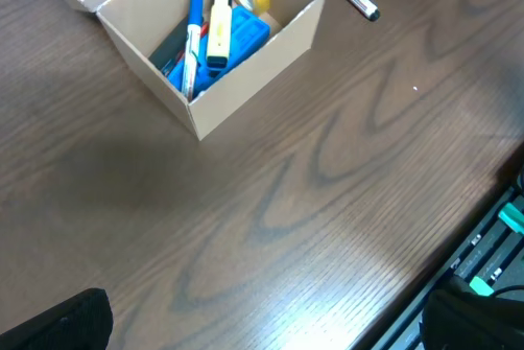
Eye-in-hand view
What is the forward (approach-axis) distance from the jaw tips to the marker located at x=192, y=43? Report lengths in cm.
The approach-axis offset between the TCP and the marker located at x=192, y=43 is 35.0 cm.
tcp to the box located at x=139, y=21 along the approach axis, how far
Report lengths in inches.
Only counting the approach direction, the box located at x=139, y=21 is forward of the fingertip plane by 13.7 in.
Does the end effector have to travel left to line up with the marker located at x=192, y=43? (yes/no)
yes
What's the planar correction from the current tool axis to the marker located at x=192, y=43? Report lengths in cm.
The in-plane displacement from the gripper axis to the marker located at x=192, y=43 amounts to 8.2 cm to the left and 5.1 cm up.
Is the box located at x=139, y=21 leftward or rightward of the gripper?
To center on the box located at x=139, y=21, the arm must translate left.
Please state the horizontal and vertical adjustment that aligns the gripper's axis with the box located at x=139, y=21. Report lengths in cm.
To center the box located at x=139, y=21 on the tool axis, the gripper moves 13.9 cm to the left and 7.4 cm up.
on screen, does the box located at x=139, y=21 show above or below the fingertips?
The box located at x=139, y=21 appears above the fingertips in the shot.
